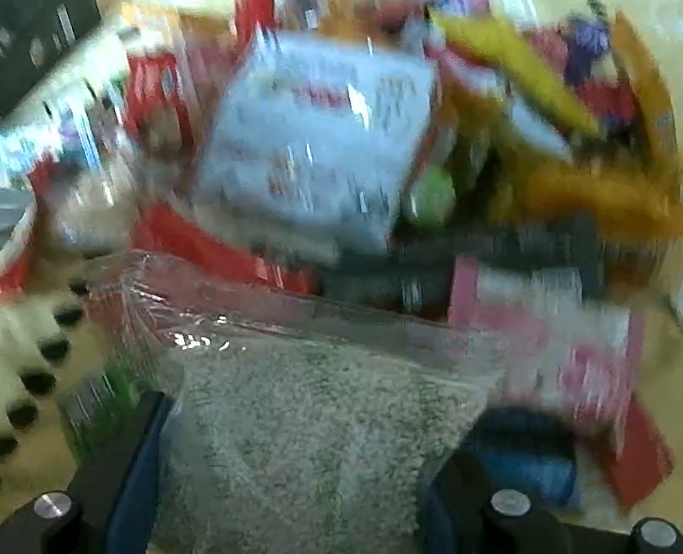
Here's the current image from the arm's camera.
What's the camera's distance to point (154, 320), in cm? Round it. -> Approximately 11 cm.
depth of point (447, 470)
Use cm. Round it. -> Looks like 9 cm.
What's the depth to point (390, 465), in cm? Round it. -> Roughly 9 cm from the viewpoint.
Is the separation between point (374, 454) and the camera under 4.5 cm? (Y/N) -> N.
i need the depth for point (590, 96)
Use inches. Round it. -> Maybe 10 in.
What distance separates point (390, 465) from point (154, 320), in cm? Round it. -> Roughly 6 cm.
